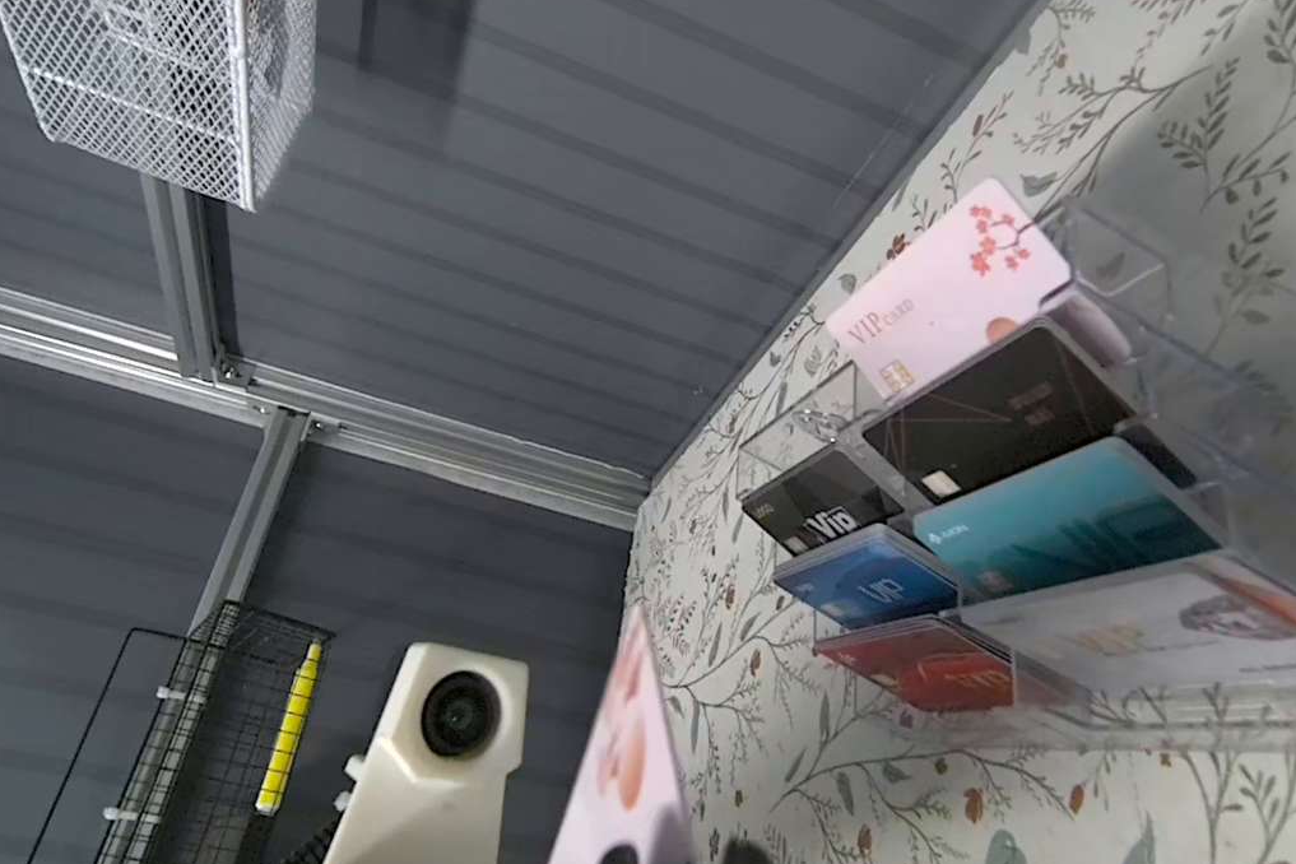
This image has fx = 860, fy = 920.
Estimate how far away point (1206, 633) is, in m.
0.217
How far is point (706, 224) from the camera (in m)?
0.640
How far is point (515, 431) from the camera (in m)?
0.930
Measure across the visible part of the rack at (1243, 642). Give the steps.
Actual size: about 14.5 cm
Edges: (1099, 748), (1294, 286)
Apparent size = sqrt((1294 - 1099)^2 + (748 - 286)^2) = 501 px
